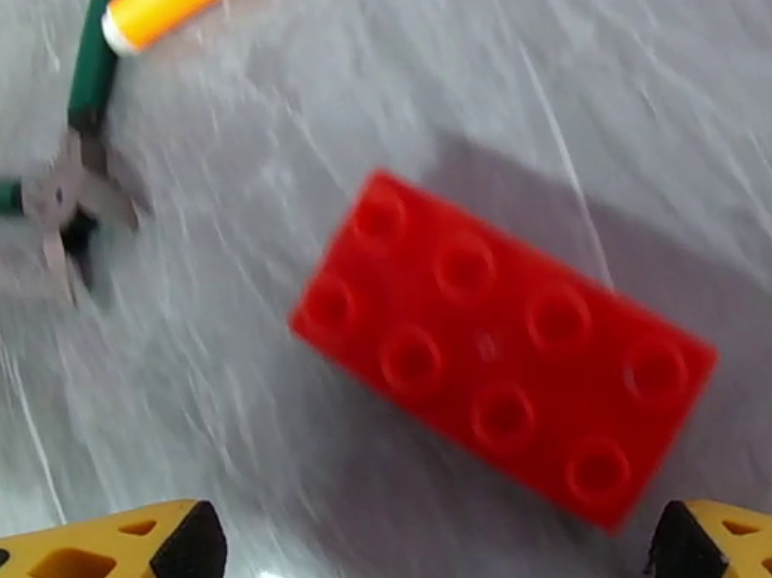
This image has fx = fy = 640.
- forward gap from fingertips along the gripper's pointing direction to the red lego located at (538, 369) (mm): 11
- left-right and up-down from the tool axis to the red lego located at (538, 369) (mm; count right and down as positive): (13, -26)
